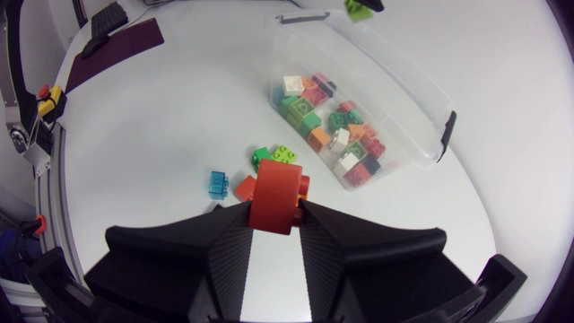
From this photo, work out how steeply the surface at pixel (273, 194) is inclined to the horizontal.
about 30°

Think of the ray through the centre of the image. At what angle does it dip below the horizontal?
about 61°

